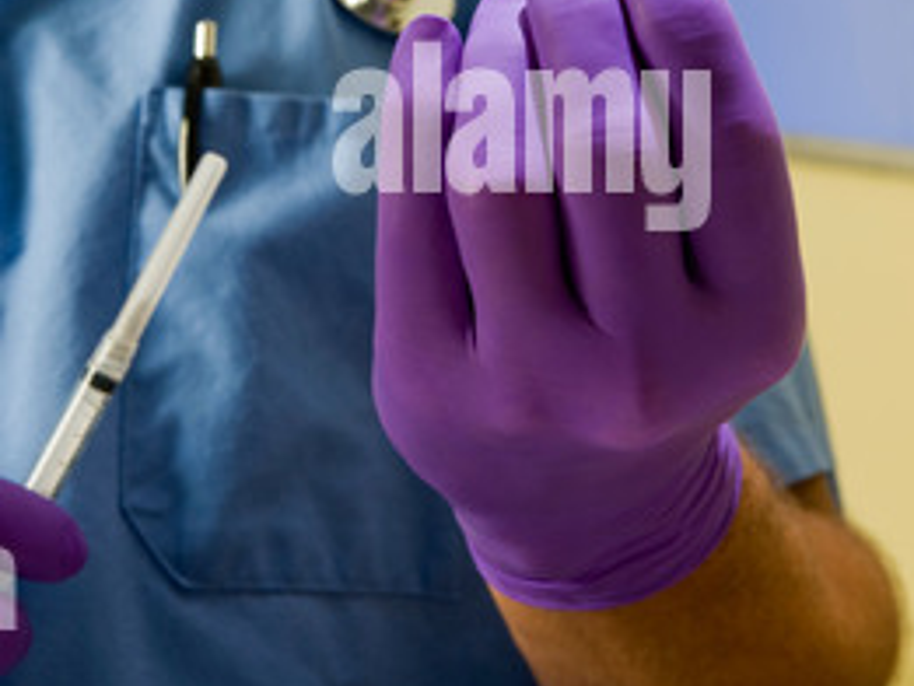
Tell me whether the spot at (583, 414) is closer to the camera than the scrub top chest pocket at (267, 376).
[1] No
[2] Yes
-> 2
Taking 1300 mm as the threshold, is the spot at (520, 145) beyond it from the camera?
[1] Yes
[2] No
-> 2
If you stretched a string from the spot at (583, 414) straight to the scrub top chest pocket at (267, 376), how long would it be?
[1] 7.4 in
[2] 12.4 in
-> 1
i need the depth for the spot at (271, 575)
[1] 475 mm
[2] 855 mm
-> 2
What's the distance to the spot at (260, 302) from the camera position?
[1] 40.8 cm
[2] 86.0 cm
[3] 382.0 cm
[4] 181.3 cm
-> 2
